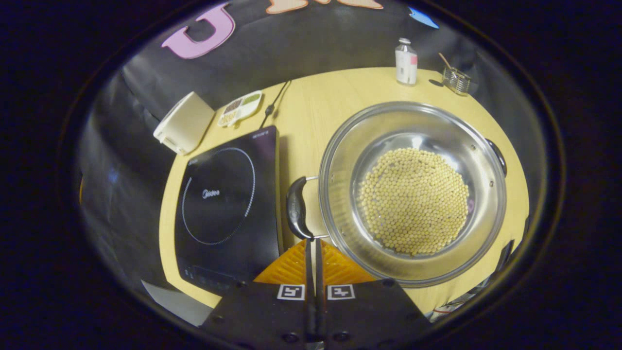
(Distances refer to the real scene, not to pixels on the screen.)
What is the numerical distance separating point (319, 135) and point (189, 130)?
1.336 feet

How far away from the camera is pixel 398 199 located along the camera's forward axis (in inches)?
8.18

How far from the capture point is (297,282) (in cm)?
7.5

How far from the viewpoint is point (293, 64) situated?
0.387 m

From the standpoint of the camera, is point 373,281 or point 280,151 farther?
point 280,151

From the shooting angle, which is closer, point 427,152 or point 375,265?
point 375,265

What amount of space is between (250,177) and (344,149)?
145 millimetres

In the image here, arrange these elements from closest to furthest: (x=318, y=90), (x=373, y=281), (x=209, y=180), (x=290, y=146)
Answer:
(x=373, y=281) → (x=209, y=180) → (x=290, y=146) → (x=318, y=90)

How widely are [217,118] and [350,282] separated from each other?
0.628 metres

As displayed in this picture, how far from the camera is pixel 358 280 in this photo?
7.6cm

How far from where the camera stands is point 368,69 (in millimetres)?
392

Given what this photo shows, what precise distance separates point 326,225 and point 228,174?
0.189 meters

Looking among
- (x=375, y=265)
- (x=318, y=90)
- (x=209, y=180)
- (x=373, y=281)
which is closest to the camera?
(x=373, y=281)

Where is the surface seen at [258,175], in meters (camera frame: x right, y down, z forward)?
(-0.080, -0.006, 0.226)

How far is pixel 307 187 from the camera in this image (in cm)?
26.0

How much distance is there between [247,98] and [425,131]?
52.0 centimetres

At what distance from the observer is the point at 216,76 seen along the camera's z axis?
331 mm

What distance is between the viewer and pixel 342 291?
60 millimetres

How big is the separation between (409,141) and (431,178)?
0.079 m

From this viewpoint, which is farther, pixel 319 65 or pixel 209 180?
pixel 319 65

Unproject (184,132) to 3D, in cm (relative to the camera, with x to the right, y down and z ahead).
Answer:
(-38.4, -15.8, 33.5)

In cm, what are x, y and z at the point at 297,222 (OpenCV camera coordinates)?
(-1.5, 5.1, 15.4)

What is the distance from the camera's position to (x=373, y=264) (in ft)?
0.502
